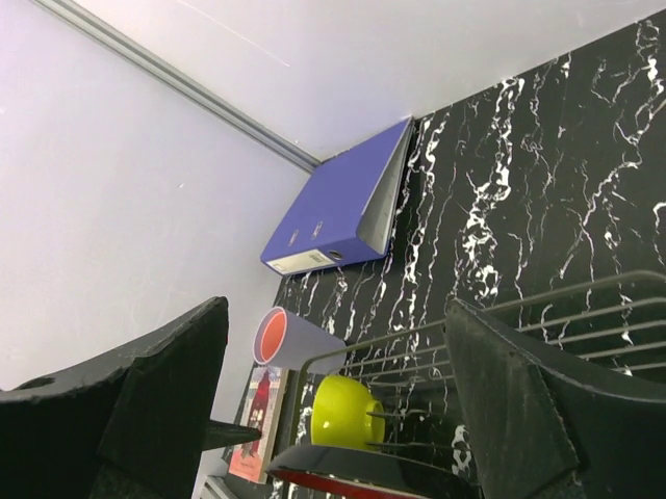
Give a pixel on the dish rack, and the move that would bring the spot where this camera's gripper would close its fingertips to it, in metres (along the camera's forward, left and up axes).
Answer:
(542, 312), offset (0.277, -0.218, -0.042)

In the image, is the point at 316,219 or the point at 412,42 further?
the point at 316,219

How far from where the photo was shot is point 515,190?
517mm

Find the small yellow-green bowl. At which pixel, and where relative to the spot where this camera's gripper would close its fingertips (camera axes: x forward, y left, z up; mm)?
(349, 412), offset (300, -15, -156)

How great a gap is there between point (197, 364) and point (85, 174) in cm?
76.0

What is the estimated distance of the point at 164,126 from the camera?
818mm

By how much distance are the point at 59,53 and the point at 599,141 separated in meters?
0.868

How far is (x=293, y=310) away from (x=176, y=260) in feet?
0.837

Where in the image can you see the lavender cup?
[291,338]

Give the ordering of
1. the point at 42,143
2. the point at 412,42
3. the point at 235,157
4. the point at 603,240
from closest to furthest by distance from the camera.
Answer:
the point at 603,240, the point at 412,42, the point at 42,143, the point at 235,157

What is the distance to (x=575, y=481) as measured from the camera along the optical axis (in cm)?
6.7

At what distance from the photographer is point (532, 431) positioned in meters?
0.079

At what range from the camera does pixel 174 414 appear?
0.338 feet

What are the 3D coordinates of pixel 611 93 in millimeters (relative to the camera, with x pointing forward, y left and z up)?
(466, -317, 186)

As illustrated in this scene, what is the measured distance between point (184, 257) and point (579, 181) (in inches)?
27.26

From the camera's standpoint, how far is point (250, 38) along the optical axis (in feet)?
2.245

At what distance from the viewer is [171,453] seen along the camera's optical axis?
0.101 meters

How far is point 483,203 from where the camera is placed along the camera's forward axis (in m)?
0.550

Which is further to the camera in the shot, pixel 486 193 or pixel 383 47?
pixel 383 47

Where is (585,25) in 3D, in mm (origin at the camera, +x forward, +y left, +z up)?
(504, -310, 286)
